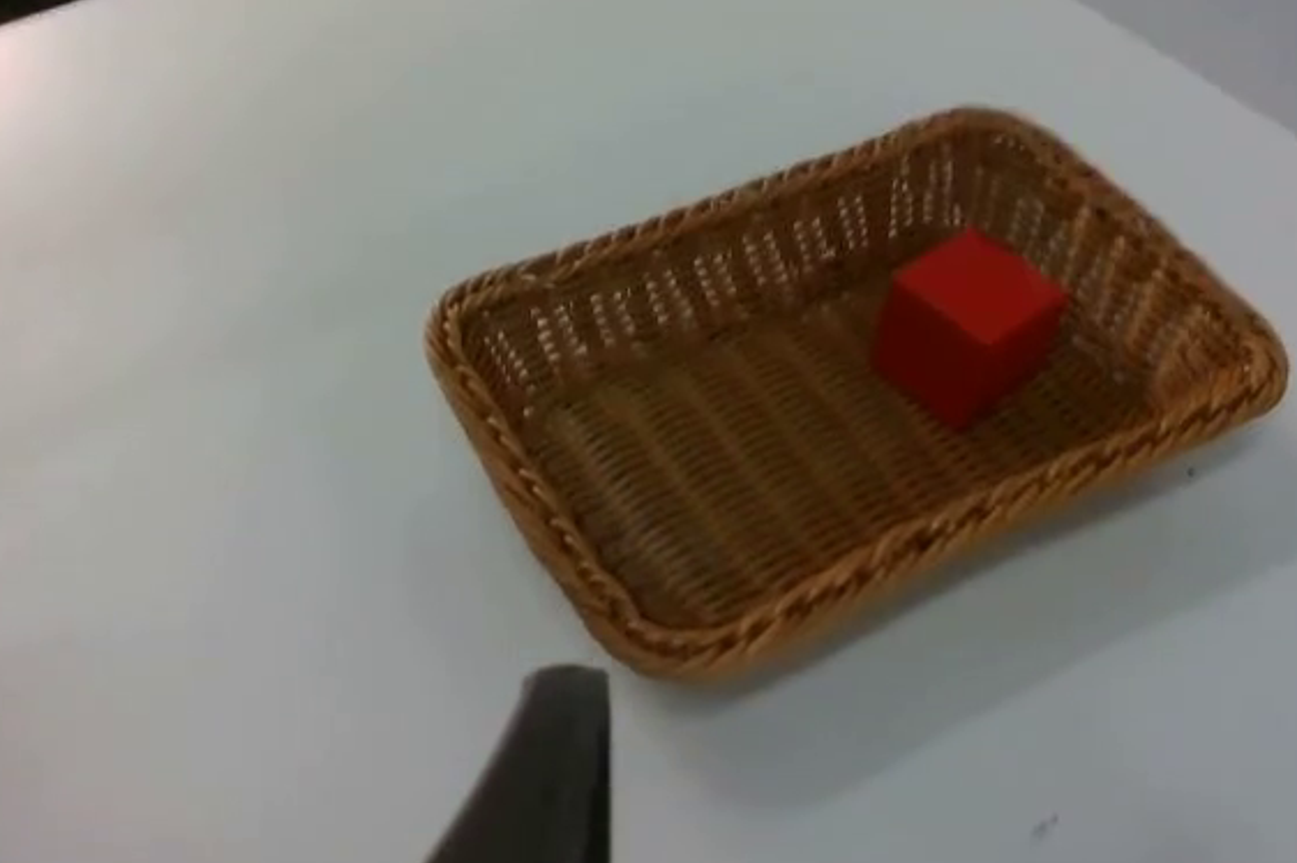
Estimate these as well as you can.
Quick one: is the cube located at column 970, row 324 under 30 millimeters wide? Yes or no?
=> no
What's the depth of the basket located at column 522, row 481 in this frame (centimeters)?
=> 49.2 centimeters
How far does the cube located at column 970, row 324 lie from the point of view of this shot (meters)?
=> 0.536 meters
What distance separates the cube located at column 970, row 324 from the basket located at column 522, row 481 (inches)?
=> 7.2 inches
